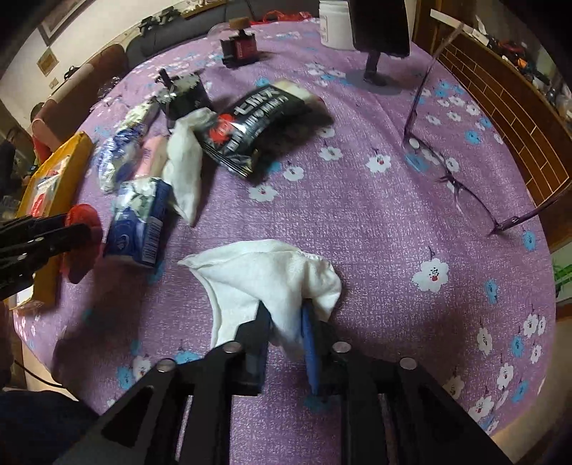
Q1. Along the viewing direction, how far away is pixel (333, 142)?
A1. I'd estimate 18.7 cm.

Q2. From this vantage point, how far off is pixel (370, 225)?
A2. Estimated at 15.4 cm.

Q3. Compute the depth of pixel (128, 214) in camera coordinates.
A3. I'd say 15.1 cm.

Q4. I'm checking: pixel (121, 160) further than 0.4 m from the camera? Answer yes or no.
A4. no

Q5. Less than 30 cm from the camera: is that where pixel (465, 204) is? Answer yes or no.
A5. yes

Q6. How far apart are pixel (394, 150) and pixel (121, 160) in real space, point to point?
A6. It comes to 25.7 cm.

